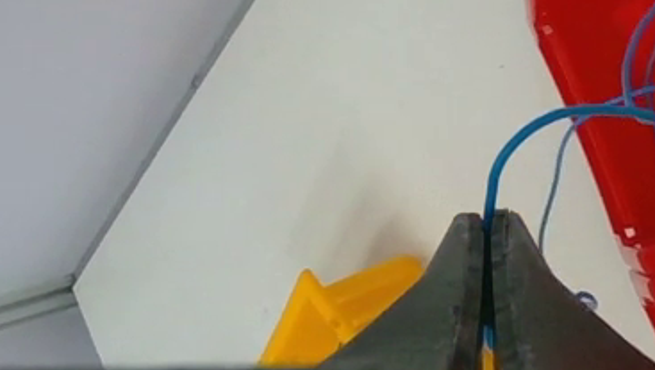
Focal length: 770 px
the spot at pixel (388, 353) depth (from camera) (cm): 8.2
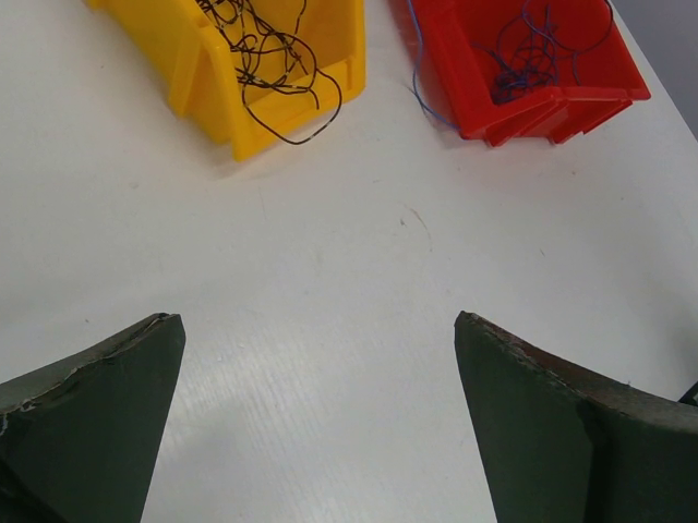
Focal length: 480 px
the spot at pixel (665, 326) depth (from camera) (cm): 44.6
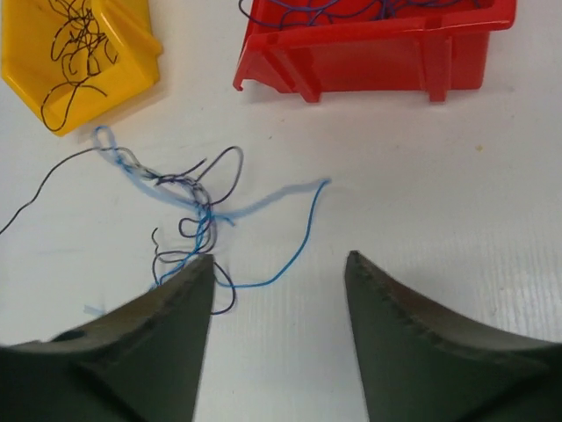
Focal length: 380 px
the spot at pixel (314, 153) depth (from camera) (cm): 28.6
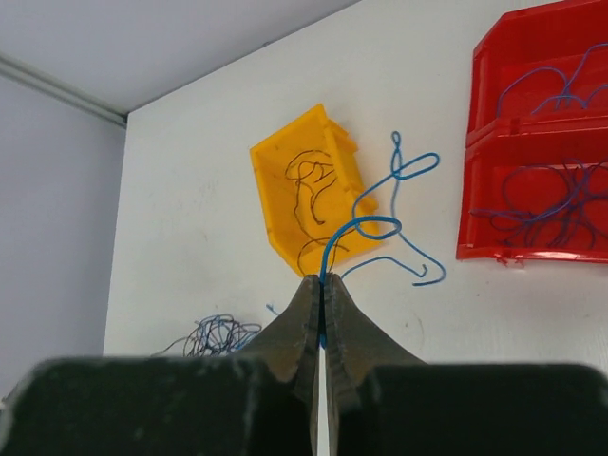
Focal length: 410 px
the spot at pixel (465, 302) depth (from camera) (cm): 43.0
